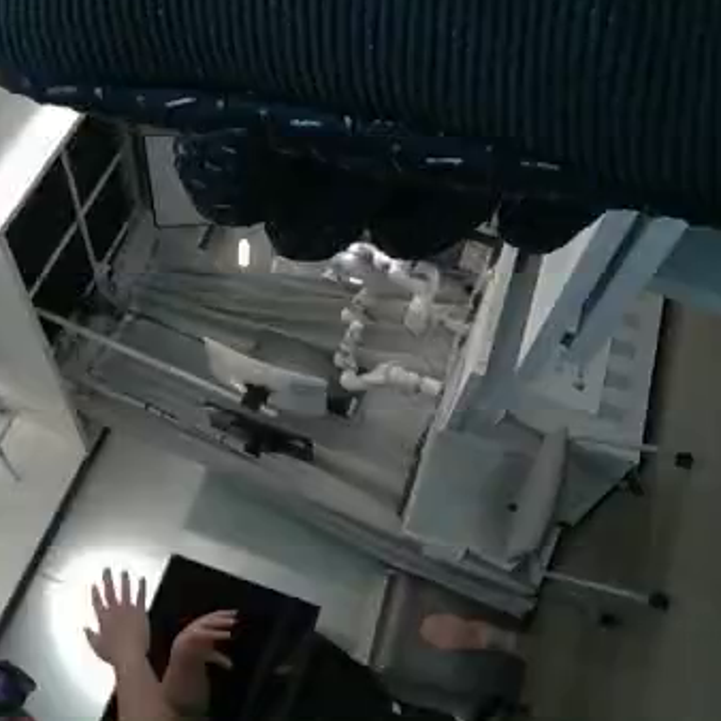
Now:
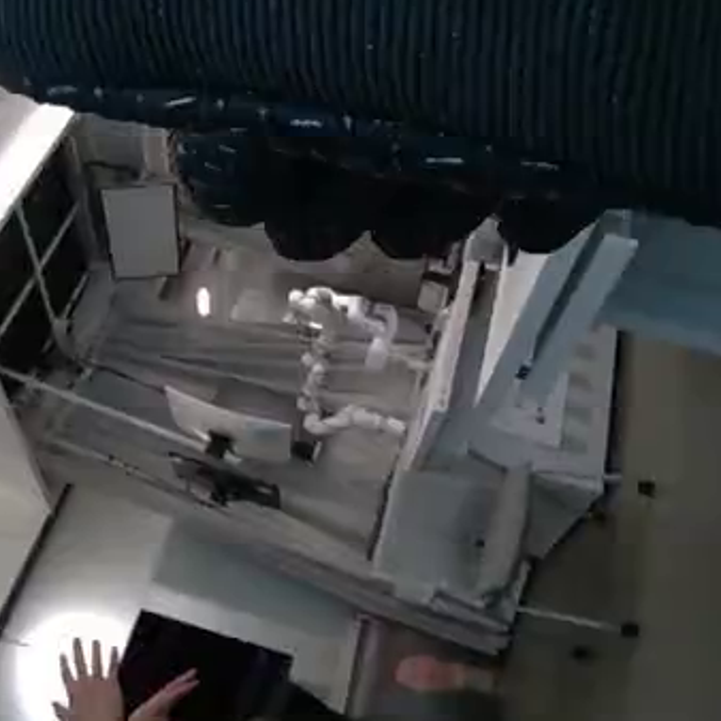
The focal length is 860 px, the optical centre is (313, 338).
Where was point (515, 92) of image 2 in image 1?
on the gripper
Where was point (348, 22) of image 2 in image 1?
moved
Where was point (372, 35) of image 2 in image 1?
moved
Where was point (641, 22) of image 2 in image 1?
on the gripper
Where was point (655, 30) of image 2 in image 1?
on the gripper
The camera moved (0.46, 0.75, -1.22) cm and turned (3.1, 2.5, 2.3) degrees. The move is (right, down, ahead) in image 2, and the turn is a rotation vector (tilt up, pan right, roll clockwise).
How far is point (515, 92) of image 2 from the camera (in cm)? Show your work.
Same point in image 1: it moves with the camera, so can't triangulate
Depth ≈ 7.5 cm
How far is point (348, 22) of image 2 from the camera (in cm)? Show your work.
Same point in image 1: it moved, so can't triangulate
Depth ≈ 7.7 cm
